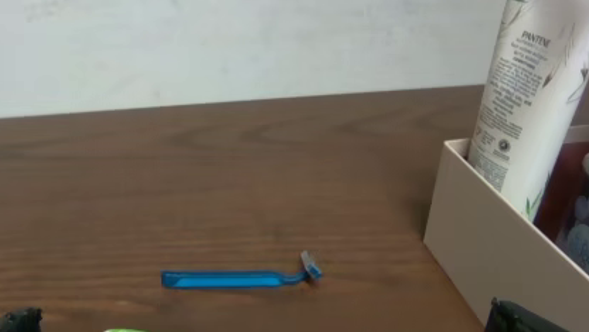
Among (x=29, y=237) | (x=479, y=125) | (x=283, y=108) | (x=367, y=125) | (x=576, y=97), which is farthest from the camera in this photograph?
(x=283, y=108)

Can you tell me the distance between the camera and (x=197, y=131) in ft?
1.763

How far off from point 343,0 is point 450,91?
201 mm

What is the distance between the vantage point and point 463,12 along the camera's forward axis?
0.603m

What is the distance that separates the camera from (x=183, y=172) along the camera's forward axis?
461 millimetres

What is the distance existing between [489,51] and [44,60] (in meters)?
0.576

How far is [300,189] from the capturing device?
1.445 ft

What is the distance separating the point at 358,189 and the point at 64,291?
26.7 cm

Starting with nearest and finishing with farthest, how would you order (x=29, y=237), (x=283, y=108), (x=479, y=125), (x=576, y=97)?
(x=576, y=97) → (x=479, y=125) → (x=29, y=237) → (x=283, y=108)

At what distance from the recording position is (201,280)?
329mm

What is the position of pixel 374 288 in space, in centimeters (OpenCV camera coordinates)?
(5.6, 8.8, 33.6)

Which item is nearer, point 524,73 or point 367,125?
point 524,73

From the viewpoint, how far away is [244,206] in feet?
1.365

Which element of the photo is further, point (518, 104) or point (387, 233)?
point (387, 233)

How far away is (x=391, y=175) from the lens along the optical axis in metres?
0.466

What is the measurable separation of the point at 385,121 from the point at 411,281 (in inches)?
10.50

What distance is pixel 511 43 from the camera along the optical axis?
0.902 feet

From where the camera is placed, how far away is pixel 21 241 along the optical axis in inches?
14.39

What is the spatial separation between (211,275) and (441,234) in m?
0.171

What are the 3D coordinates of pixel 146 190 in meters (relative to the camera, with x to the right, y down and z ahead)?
(-0.143, 0.024, 0.432)

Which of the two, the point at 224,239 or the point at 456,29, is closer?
the point at 224,239

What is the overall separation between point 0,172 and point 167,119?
0.195 metres

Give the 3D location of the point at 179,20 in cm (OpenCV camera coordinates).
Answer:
(-13.9, -17.4, 54.2)
